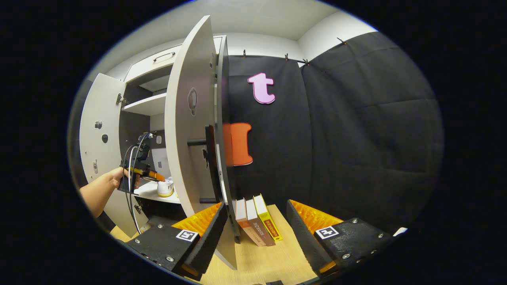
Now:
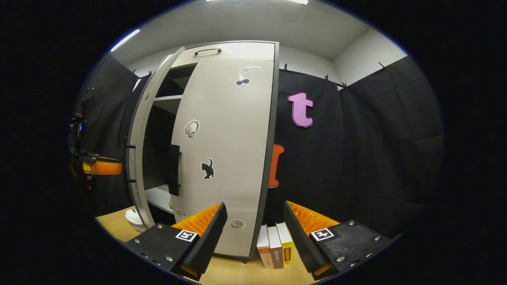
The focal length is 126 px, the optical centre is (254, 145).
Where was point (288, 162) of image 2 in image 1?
[257, 138]
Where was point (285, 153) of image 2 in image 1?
[252, 130]
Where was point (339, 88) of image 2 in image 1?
[300, 64]
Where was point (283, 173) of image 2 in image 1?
[254, 148]
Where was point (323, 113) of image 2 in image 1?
[284, 88]
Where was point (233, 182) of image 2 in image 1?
hidden
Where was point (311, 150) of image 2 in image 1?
[277, 124]
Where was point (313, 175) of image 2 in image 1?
[283, 147]
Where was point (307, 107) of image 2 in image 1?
[268, 85]
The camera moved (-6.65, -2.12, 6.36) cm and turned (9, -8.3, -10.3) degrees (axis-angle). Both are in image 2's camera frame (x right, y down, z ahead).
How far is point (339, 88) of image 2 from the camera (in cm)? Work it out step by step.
Same point in image 1: (300, 64)
Lens distortion: too large to triangulate
Estimated depth: about 72.4 cm
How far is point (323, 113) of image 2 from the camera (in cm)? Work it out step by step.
Same point in image 1: (284, 88)
Lens distortion: too large to triangulate
Estimated depth: about 69.1 cm
